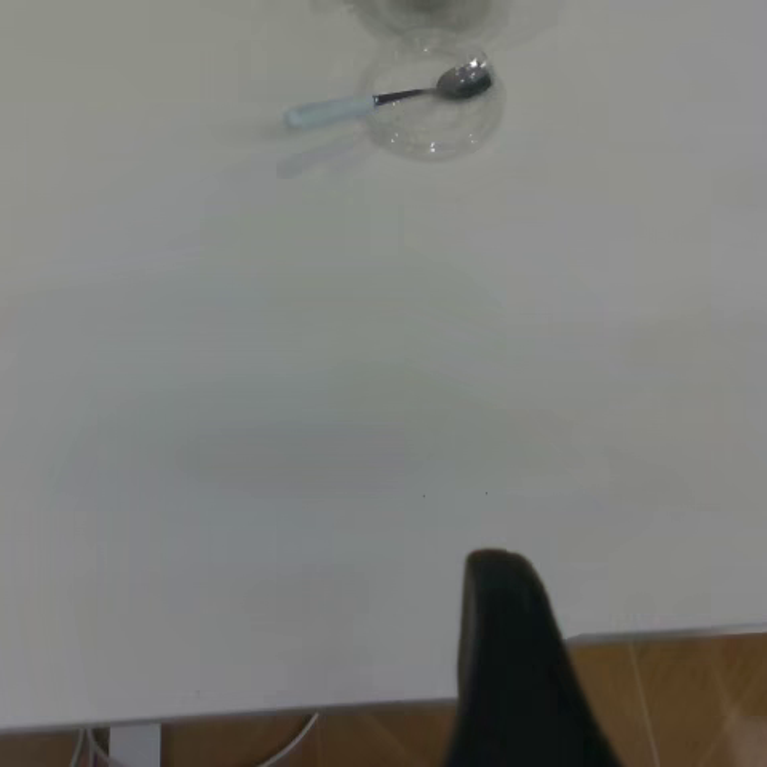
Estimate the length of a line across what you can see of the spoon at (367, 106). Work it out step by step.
Actual size ≈ 12.7 cm
Endpoints: (293, 127), (492, 72)
Size in pixels = sqrt((492 - 293)^2 + (127 - 72)^2) = 206 px
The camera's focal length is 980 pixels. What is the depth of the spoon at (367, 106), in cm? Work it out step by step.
Depth = focal length * actual size / size in pixels = 980 * 12.7 / 206 = 60.4 cm
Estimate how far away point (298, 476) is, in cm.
49.1
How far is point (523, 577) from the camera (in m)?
0.112
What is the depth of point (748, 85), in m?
0.595
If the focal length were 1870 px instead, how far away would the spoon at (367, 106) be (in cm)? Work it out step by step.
Depth = focal length * actual size / size in pixels = 1870 * 12.7 / 206 = 115.3 cm
